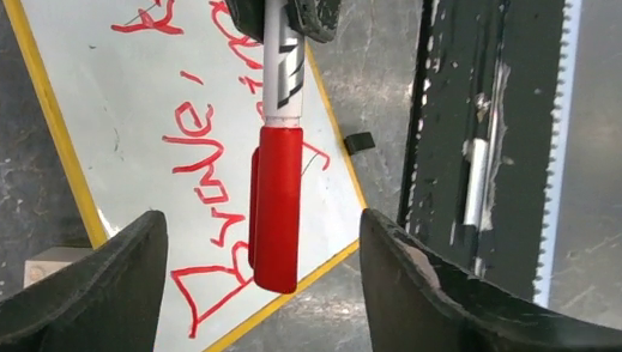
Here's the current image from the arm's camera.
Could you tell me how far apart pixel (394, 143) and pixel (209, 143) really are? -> About 18.2 centimetres
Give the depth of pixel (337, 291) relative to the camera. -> About 41.1 centimetres
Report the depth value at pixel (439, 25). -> About 42.7 centimetres
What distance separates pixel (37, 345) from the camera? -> About 6.4 centimetres
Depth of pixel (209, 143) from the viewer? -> About 28.5 centimetres
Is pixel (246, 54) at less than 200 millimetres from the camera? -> No
